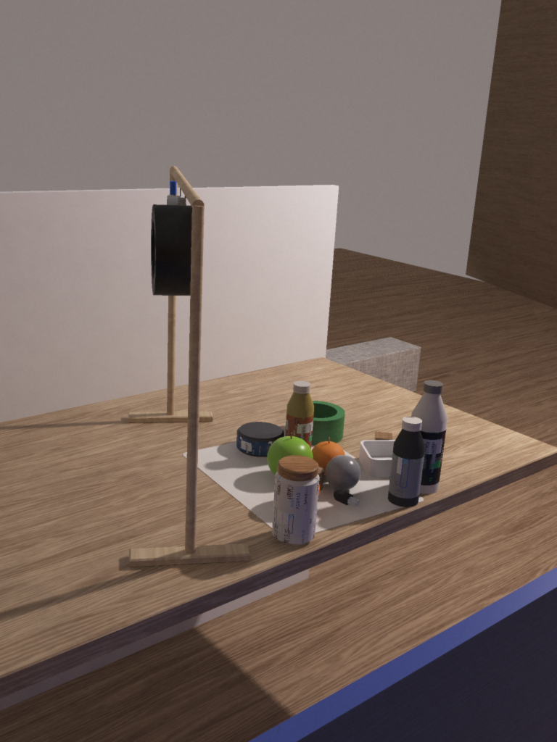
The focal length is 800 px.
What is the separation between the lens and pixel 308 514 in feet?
3.604

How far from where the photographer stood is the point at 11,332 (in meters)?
1.441

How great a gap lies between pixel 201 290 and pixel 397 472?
18.42 inches

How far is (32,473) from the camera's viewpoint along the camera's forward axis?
4.208 ft

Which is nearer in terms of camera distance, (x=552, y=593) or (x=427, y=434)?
(x=552, y=593)

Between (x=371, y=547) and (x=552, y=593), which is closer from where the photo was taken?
(x=552, y=593)

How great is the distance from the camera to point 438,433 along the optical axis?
1258 mm

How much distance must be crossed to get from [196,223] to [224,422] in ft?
2.194

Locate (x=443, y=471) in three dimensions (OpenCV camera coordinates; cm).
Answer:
(28.5, 17.4, 137.7)

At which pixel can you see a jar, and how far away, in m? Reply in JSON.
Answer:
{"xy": [295, 500], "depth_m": 1.085}

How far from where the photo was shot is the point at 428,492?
1.289 meters

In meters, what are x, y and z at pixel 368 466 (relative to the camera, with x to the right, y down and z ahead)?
(0.151, 0.161, 1.344)

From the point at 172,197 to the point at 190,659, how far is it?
1.119 meters

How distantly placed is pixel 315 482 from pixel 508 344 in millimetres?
3735

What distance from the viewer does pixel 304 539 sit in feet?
3.635

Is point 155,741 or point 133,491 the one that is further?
point 155,741

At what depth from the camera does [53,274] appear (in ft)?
4.794

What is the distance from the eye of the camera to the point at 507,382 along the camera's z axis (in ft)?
12.833
